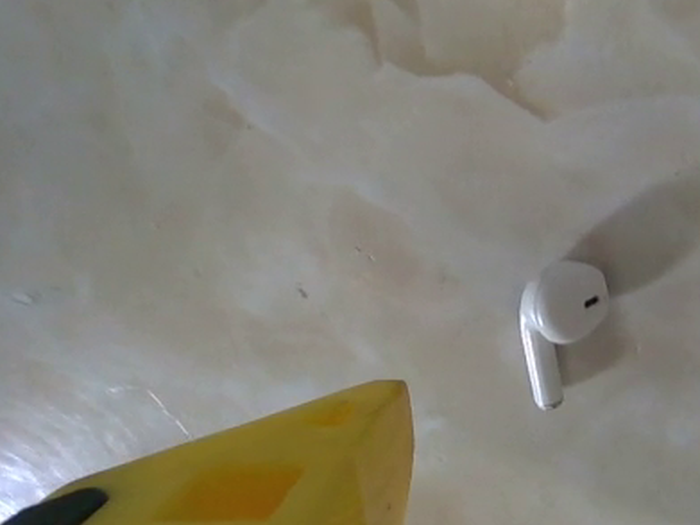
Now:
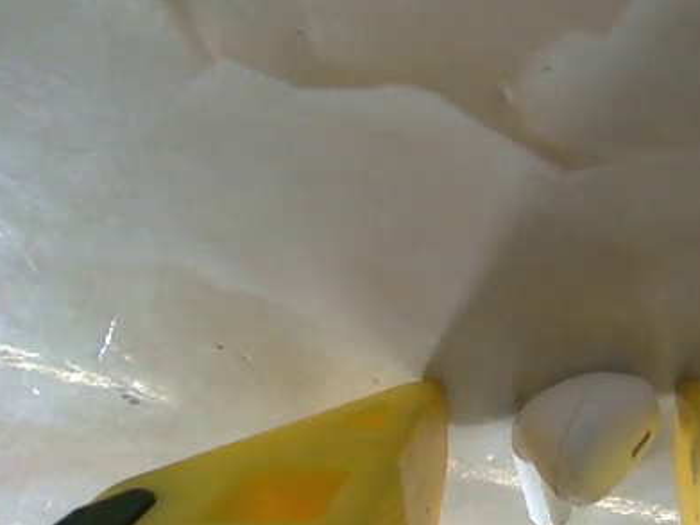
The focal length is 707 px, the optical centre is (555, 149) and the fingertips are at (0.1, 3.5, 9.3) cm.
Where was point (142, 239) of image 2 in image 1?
[334, 170]
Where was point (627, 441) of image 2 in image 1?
[581, 299]
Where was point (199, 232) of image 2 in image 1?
[361, 165]
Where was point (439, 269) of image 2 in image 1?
[479, 187]
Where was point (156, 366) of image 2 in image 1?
[322, 265]
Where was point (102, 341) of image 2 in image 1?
[298, 246]
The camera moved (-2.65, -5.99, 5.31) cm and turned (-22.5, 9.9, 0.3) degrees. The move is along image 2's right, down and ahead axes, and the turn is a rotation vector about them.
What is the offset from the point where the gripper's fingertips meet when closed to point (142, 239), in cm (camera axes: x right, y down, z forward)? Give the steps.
In image 1: (334, 170)
Lens distortion: small
With the camera's turn undone = (334, 170) rotated by (22.5, -9.9, -0.3) degrees = (166, -128)
Parallax in y = -128 - 239 = -367 px
Pixels from centre = -128 - 149 = -277 px
Depth = (focal length · move down - pixels from centre · move ahead) / parallax = (707 · (-5.99) - (-277) · 5.31) / (-367) = (-4234.93 - (-1470.87)) / (-367) = -2764.06 / (-367) = 7.5 cm
Right of the camera = (x - centre x) · depth / focal length = (142 - 555) · 7.5 / 707 = -4.4 cm
Down from the camera = (y - centre y) · depth / focal length = (239 - 149) · 7.5 / 707 = 1.0 cm
Offset = (right, down, depth) - fingertips = (-4.4, 1.0, 7.5) - (0.1, 3.5, 9.3) = (-4.5, -2.5, -1.8) cm
Between the fingers? no
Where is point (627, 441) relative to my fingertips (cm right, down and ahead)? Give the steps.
In image 1: (581, 299)
Lens distortion: small
With the camera's turn undone = (581, 299) rotated by (22.5, -9.9, -0.3) degrees = (457, 17)
Parallax in y = 17 - 441 = -424 px
Pixels from centre = 17 - 149 = -132 px
Depth = (focal length · move down - pixels from centre · move ahead) / parallax = (707 · (-5.99) - (-132) · 5.31) / (-424) = (-4234.93 - (-700.92)) / (-424) = -3534.01 / (-424) = 8.3 cm
Right of the camera = (x - centre x) · depth / focal length = (627 - 555) · 8.3 / 707 = 0.8 cm
Down from the camera = (y - centre y) · depth / focal length = (441 - 149) · 8.3 / 707 = 3.4 cm
Offset = (right, down, depth) - fingertips = (0.8, 3.4, 8.3) - (0.1, 3.5, 9.3) = (0.7, -0.1, -1.0) cm
Between the fingers? yes
